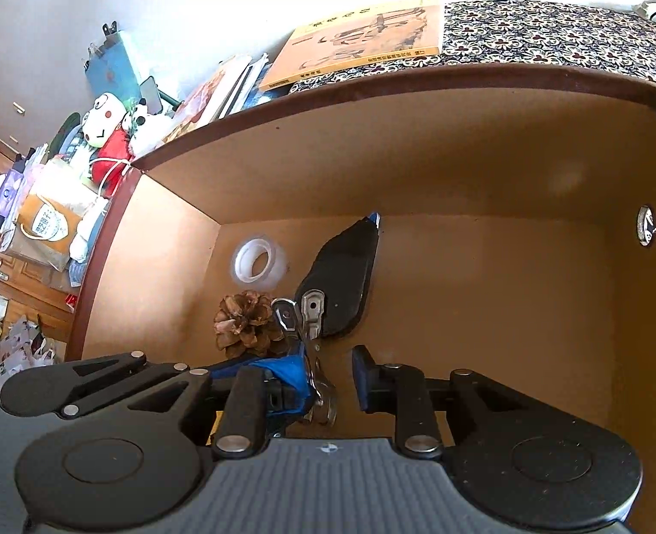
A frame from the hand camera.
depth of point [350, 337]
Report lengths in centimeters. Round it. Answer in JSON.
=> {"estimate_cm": 19}
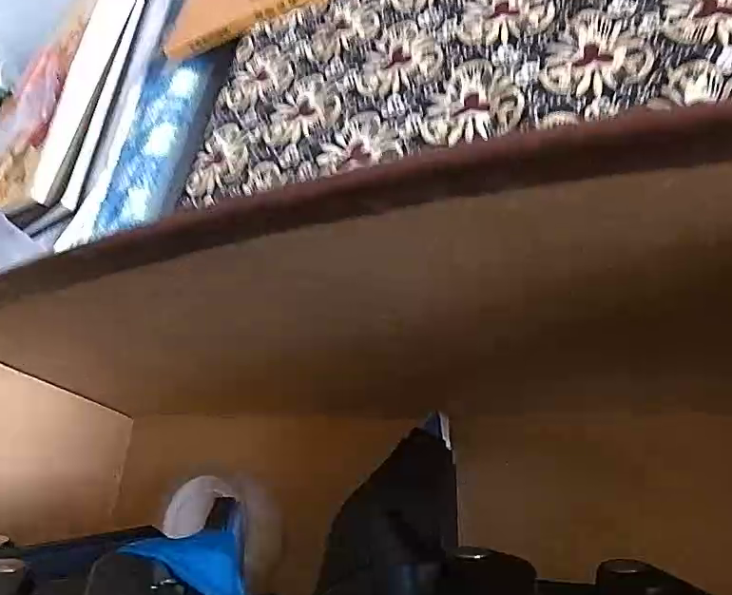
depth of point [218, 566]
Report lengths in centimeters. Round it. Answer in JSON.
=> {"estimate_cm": 10}
